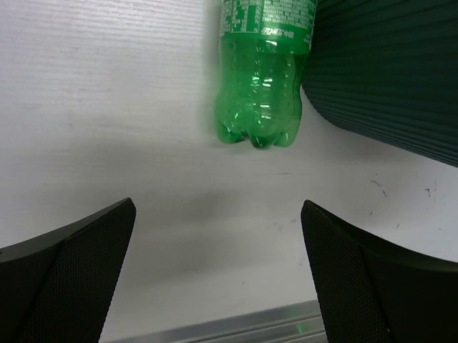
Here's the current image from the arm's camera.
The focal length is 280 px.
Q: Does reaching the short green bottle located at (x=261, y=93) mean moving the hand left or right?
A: right
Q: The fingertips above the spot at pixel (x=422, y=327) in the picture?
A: yes
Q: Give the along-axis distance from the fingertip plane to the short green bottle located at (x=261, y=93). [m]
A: 0.066 metres
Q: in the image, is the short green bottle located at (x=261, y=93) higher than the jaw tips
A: yes
